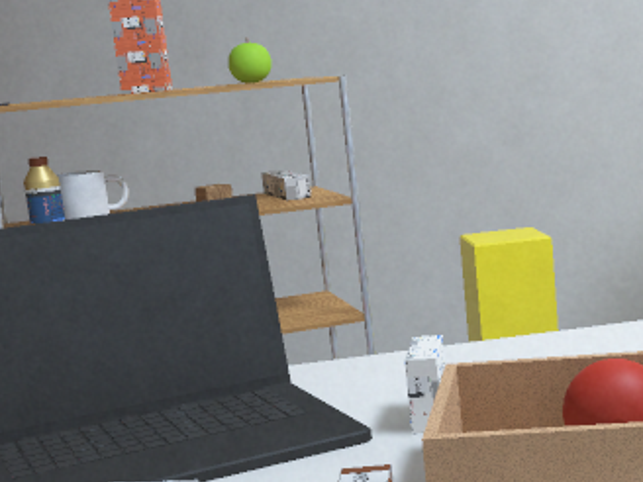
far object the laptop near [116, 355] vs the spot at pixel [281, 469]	The laptop near [116, 355].
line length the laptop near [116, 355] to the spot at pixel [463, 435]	0.49 metres.
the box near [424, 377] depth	1.06 metres.
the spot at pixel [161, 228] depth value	1.23 metres.
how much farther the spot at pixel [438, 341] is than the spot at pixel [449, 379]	0.16 metres.
